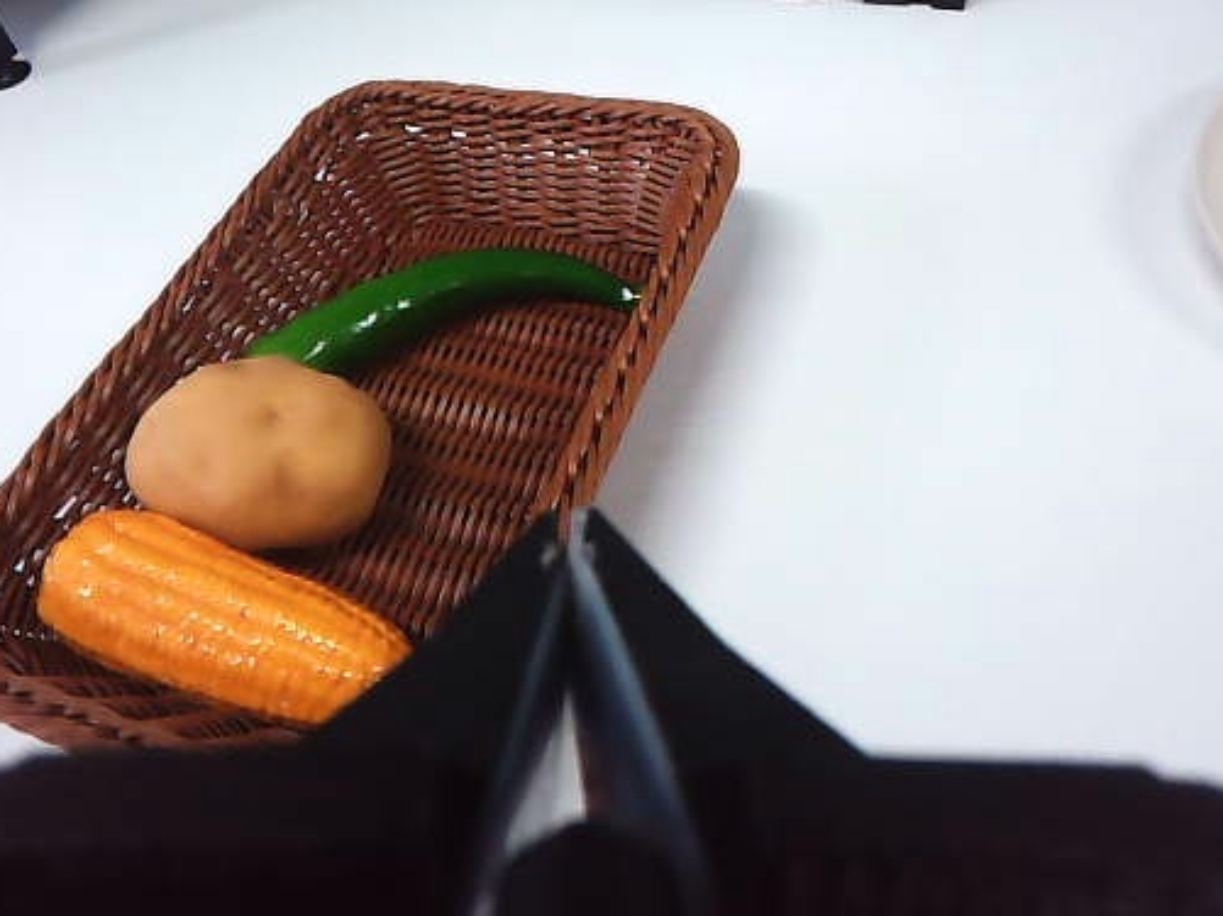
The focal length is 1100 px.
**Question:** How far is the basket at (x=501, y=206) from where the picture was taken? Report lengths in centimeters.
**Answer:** From where the picture was taken, the basket at (x=501, y=206) is about 48.2 cm away.

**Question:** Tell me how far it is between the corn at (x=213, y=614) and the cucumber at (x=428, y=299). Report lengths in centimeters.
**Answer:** The vector from the corn at (x=213, y=614) to the cucumber at (x=428, y=299) has a length of 14.8 cm.

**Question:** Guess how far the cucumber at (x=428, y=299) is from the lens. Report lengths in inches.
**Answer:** The depth of the cucumber at (x=428, y=299) is 16.7 in.

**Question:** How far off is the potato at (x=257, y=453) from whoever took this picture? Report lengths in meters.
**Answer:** In camera coordinates, the potato at (x=257, y=453) has a depth of 0.343 m.

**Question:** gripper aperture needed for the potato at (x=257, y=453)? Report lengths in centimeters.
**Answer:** The potato at (x=257, y=453) is approximately 8.1 cm in width.

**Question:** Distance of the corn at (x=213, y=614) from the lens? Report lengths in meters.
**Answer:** Relative to the camera, the corn at (x=213, y=614) sits at a depth of 0.322 m.

